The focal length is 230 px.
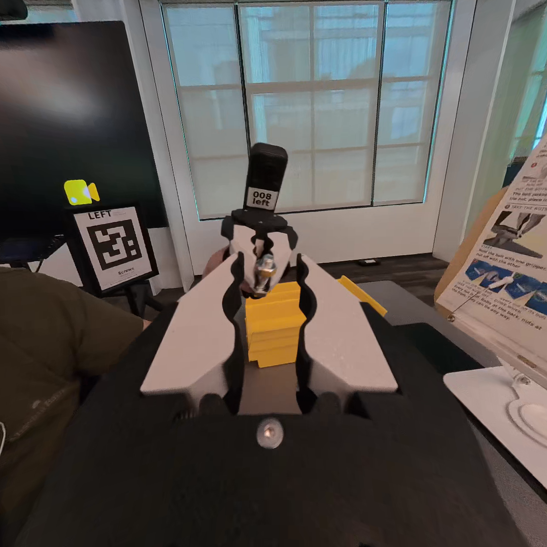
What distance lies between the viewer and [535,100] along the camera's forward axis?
272.3cm

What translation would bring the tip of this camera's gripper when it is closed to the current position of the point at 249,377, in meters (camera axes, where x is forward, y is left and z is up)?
(0.315, 0.046, -0.224)

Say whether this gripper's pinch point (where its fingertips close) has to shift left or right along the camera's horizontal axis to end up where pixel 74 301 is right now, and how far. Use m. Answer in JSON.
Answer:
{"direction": "left", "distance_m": 0.316}

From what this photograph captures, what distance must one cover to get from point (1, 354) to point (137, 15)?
3149mm

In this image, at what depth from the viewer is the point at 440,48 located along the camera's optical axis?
253.6cm

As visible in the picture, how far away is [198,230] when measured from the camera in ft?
9.415

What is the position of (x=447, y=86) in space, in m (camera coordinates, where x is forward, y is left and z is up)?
(2.599, -1.976, 2.115)

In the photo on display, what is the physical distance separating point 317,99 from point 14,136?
2643mm

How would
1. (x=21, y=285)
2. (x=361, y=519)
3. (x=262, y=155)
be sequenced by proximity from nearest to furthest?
1. (x=361, y=519)
2. (x=262, y=155)
3. (x=21, y=285)

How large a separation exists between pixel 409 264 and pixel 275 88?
8.770 ft

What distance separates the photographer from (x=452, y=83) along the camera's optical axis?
8.505 ft

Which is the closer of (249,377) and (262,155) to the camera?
(262,155)

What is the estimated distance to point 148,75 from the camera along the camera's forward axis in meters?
2.179

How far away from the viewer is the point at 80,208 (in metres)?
0.715

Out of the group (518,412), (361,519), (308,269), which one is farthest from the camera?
(518,412)

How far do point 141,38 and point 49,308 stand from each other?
297.9 cm

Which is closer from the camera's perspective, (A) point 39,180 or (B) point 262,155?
(B) point 262,155

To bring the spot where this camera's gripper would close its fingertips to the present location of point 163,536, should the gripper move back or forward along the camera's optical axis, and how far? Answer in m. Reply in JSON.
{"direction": "back", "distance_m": 0.116}

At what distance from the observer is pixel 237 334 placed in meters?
0.080

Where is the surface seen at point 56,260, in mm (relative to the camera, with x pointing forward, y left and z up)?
(2502, 2368, 138)

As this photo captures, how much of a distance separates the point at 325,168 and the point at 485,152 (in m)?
1.792

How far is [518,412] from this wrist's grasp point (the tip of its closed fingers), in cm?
48.5

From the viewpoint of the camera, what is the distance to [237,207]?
9.561ft

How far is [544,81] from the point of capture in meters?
2.666

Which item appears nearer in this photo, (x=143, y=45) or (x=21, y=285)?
(x=21, y=285)

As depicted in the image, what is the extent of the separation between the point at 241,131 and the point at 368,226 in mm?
1970

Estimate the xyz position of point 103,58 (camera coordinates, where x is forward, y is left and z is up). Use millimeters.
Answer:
(1117, 827, 1045)
